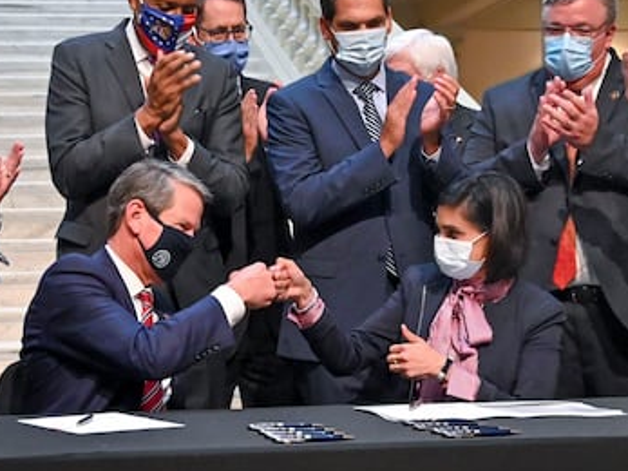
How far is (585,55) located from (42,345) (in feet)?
5.49

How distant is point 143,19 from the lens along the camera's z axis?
15.0 feet

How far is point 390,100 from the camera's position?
4829 mm

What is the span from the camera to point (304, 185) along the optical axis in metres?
4.55

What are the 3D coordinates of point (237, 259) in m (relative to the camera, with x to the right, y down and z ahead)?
(-0.22, 0.07, 4.88)

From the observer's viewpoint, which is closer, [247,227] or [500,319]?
[500,319]

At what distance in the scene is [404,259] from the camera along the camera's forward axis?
459 centimetres

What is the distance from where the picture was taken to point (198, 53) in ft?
15.7

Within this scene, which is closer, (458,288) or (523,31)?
(458,288)

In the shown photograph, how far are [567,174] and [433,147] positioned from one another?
1.23ft

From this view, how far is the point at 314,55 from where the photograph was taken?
961 cm

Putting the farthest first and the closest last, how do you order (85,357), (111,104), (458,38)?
1. (458,38)
2. (111,104)
3. (85,357)

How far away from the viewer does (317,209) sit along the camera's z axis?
4.51 meters

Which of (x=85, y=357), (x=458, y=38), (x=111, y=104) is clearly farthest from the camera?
(x=458, y=38)

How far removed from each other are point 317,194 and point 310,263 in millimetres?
229

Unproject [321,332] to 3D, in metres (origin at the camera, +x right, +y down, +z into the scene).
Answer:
(0.02, 0.23, 4.10)

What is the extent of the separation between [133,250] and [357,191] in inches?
29.2

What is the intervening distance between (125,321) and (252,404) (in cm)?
147

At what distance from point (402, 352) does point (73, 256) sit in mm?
802

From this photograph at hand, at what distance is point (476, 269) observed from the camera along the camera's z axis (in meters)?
4.25

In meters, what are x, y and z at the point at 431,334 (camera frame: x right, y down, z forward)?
(0.29, 0.25, 4.28)

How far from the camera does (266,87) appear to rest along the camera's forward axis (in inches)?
216

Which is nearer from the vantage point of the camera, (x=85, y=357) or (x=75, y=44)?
(x=85, y=357)
